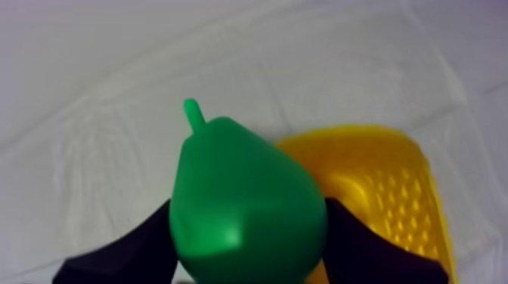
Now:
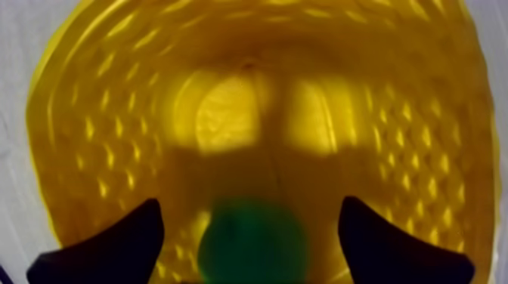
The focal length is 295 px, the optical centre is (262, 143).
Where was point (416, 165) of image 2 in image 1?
[410, 241]
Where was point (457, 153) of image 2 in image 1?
[430, 231]
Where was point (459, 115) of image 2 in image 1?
[427, 210]
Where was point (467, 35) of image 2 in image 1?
[425, 169]
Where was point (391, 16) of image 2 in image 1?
[387, 159]
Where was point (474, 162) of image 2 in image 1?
[437, 234]
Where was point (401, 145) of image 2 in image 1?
[401, 231]
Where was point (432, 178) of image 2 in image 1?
[420, 247]
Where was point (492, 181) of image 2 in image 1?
[446, 243]
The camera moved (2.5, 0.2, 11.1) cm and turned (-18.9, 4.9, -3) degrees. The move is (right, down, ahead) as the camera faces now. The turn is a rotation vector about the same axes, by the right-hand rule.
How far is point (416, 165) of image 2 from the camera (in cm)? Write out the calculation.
Match in image 1: (410, 241)
Lens distortion: too large to triangulate
Depth ≈ 14.6 cm
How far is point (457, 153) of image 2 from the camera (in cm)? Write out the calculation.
Match in image 1: (430, 231)
Lens distortion: too large to triangulate
Depth ≈ 11.3 cm
